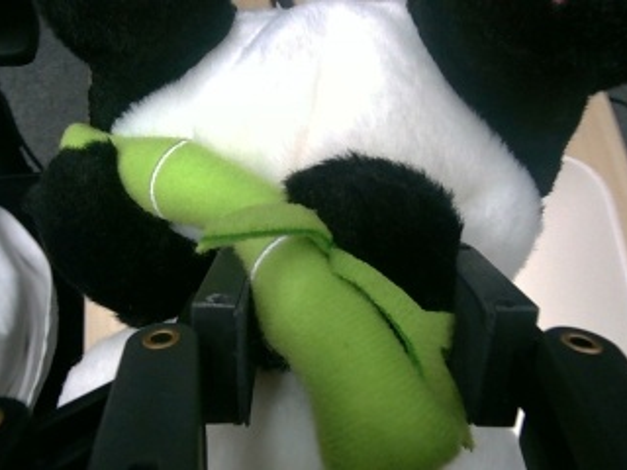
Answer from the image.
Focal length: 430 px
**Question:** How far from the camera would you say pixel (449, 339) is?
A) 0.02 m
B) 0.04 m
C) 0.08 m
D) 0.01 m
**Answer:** C)

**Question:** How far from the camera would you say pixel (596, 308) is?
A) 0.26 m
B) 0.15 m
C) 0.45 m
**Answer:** C)

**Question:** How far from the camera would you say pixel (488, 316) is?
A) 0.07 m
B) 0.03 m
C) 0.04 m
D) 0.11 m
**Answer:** A)

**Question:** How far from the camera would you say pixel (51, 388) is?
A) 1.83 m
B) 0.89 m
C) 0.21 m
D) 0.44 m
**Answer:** D)

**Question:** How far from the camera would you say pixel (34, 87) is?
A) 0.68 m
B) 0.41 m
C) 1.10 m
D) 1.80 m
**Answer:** C)

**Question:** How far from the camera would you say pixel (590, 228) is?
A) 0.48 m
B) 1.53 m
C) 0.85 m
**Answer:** A)

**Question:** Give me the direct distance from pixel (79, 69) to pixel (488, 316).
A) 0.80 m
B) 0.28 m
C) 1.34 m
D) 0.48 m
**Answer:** C)

